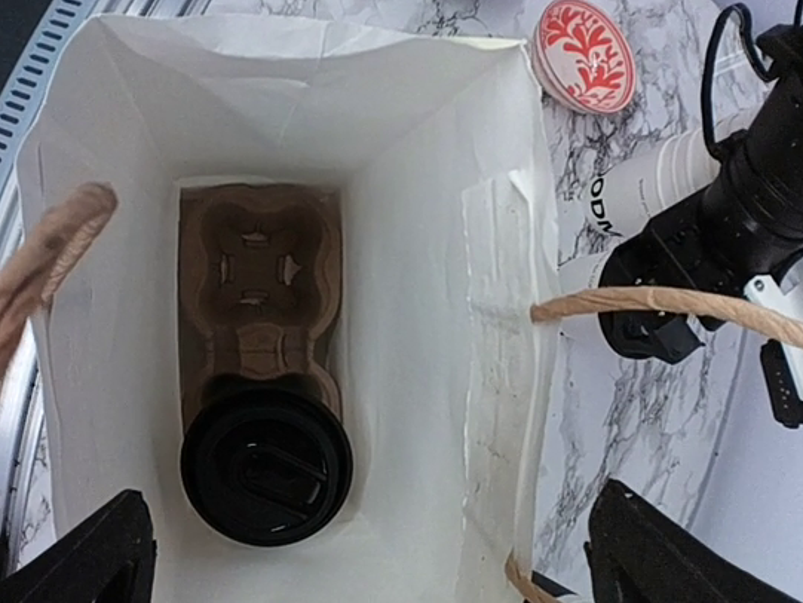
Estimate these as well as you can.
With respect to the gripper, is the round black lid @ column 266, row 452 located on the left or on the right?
Left
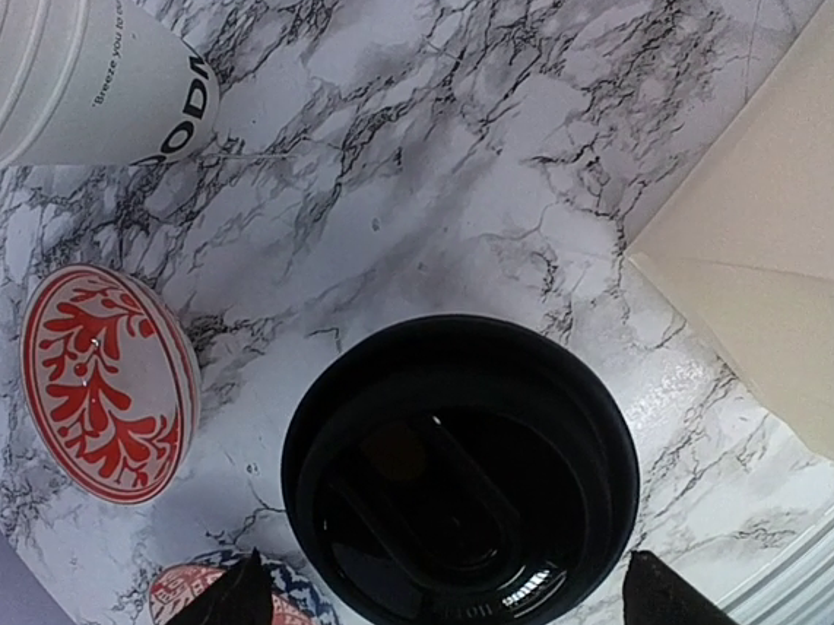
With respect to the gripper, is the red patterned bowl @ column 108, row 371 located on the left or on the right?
Left
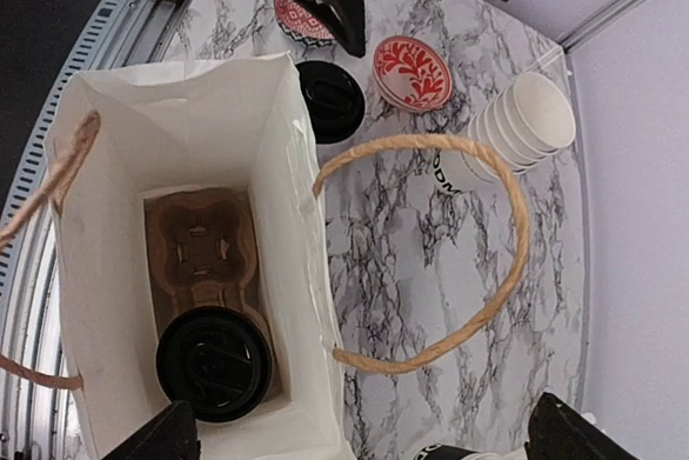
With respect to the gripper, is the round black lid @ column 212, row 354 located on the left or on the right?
Left
